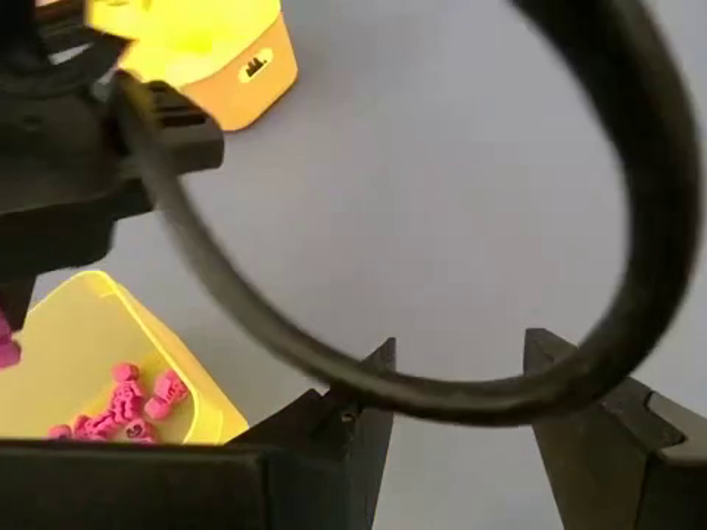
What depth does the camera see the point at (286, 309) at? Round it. 29 cm
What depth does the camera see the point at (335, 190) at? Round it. 33 cm
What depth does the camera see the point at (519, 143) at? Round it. 31 cm
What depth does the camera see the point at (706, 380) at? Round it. 20 cm
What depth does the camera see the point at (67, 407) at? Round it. 30 cm
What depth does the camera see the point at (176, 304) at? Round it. 32 cm
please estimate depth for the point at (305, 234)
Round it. 32 cm
